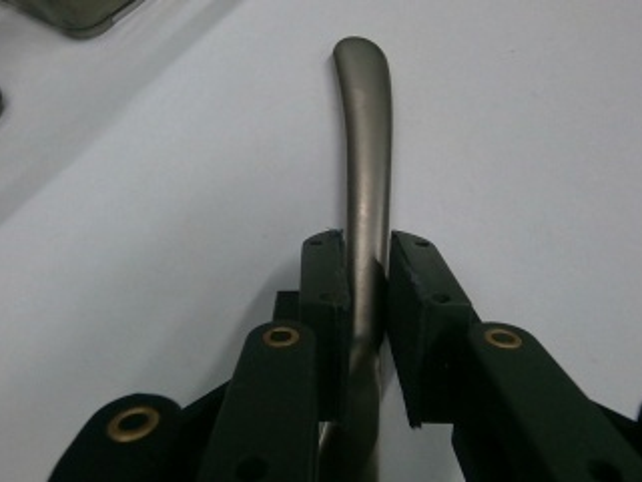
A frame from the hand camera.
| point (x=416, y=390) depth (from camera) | 7.6 cm. |
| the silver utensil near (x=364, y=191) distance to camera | 10.9 cm. |
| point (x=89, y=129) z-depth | 13.7 cm. |
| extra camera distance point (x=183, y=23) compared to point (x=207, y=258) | 4.3 cm. |
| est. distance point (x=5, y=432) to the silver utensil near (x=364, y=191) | 9.9 cm. |
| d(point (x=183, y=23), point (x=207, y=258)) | 9.7 cm. |
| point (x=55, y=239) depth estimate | 11.9 cm. |
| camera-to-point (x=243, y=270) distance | 11.7 cm. |
